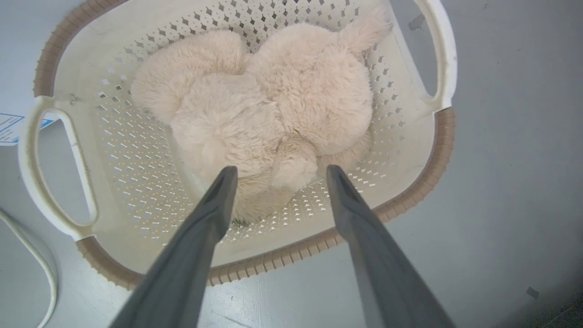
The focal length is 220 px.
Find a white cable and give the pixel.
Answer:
(27, 246)

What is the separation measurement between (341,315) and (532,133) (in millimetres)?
379

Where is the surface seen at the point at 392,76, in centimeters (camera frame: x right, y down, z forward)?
(9.6, -7.7, 20.5)

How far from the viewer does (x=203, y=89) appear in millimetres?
193

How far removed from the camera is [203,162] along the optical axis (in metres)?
0.197

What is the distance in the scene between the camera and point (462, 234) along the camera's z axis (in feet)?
0.997

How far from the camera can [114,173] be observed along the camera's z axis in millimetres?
208

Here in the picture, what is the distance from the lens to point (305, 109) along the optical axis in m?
0.196

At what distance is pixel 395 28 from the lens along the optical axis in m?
0.190

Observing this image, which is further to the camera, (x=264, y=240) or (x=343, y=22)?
(x=343, y=22)

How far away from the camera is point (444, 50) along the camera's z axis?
0.142 m

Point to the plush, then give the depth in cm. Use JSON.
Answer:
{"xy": [264, 114], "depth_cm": 19.5}

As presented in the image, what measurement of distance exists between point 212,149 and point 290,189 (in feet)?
0.275

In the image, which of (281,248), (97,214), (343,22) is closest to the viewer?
(281,248)

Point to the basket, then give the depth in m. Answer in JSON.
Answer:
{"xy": [136, 182], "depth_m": 0.226}

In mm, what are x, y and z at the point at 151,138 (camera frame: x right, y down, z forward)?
(-157, -24, 254)

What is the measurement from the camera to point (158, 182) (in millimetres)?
250

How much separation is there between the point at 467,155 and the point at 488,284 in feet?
0.617

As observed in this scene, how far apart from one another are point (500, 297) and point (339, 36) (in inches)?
16.41

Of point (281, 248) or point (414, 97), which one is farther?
point (414, 97)
